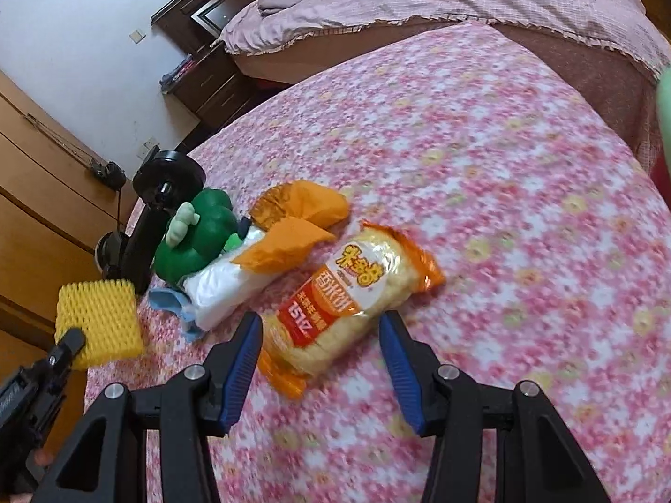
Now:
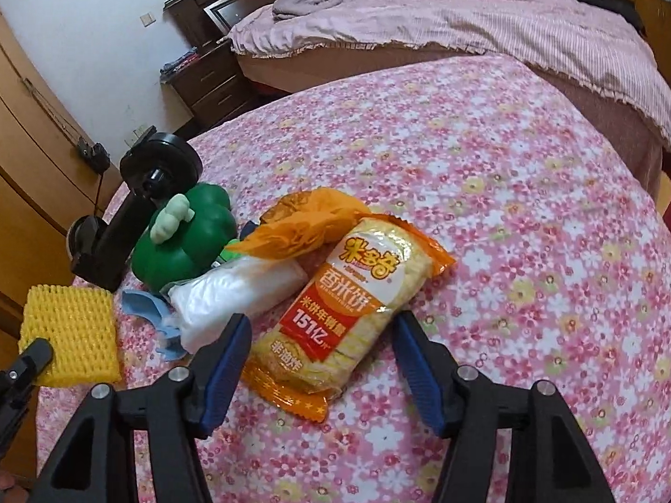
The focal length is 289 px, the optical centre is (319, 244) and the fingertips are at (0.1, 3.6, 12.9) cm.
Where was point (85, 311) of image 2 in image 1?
[110, 299]
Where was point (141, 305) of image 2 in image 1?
[165, 300]
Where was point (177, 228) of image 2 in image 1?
[187, 231]
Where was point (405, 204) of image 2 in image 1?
[371, 183]
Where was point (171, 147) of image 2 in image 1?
[174, 162]
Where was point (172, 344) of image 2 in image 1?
[191, 327]
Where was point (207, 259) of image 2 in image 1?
[213, 254]
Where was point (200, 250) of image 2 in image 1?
[207, 246]
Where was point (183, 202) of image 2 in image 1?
[189, 209]
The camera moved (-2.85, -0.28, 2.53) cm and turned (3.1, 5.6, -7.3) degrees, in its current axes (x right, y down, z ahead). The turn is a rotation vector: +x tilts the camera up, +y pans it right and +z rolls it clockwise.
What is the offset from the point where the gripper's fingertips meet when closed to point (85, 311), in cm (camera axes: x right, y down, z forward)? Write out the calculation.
Same point in image 1: (110, 299)
Lens distortion: too large to triangulate
Estimated depth ≈ 15.7 cm
Right of the camera ≈ -17.3 cm
Down from the camera ≈ 5.0 cm
Offset = (right, down, depth) − fingertips = (-17.3, 5.0, 15.7) − (0.1, 3.6, 12.9) = (-17.4, 1.4, 2.8) cm
Between the fingers? no
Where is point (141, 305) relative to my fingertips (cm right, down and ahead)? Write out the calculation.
Same point in image 1: (165, 300)
Lens distortion: too large to triangulate
Estimated depth ≈ 17.0 cm
Right of the camera ≈ -12.4 cm
Down from the camera ≈ 4.2 cm
Offset = (right, down, depth) − fingertips = (-12.4, 4.2, 17.0) − (0.1, 3.6, 12.9) = (-12.5, 0.6, 4.1) cm
Between the fingers? no
